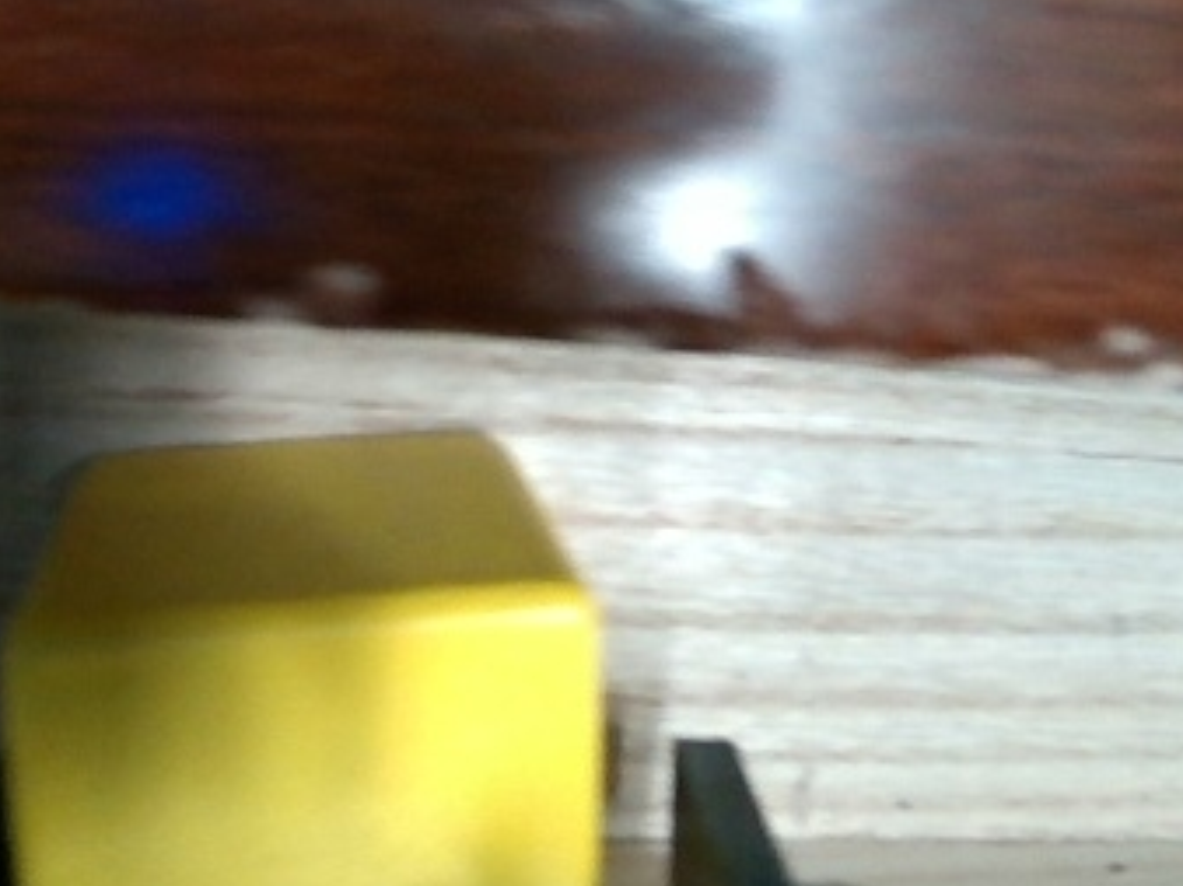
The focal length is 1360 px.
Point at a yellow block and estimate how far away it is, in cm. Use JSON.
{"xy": [299, 670], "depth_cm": 10.8}
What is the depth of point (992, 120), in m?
0.070
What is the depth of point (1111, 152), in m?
0.072
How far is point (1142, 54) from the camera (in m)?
0.071
